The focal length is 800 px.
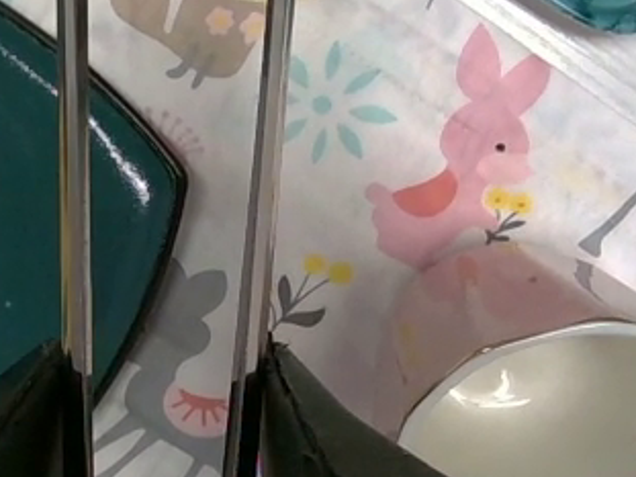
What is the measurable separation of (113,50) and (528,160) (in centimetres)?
13.8

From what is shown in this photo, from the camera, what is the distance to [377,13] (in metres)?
0.26

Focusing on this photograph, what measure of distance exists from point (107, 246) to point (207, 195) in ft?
0.13

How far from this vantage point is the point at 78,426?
13.6 cm

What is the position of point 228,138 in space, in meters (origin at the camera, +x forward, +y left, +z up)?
(0.265, 0.030, 0.033)

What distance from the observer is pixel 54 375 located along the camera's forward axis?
0.403 feet

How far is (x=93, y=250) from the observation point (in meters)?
0.25

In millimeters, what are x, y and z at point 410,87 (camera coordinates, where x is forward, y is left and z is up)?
(262, -28, 48)

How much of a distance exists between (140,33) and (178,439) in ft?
0.47

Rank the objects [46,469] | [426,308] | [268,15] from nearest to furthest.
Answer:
[46,469], [426,308], [268,15]

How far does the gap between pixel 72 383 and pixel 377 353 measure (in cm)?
15.8

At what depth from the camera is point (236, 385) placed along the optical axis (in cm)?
26.8

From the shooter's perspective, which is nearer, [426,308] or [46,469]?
[46,469]

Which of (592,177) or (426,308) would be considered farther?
(592,177)

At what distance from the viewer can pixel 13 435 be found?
9.6 cm

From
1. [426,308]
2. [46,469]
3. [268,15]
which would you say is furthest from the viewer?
[268,15]

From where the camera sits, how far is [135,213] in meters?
0.25

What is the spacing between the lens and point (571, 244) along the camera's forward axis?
27.2 cm

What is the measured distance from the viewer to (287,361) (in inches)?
5.22

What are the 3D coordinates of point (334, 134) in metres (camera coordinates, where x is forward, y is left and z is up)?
(0.265, -0.005, 0.034)

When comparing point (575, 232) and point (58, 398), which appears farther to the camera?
point (575, 232)

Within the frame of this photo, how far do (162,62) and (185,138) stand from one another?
0.084 feet

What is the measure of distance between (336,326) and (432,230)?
0.150 feet
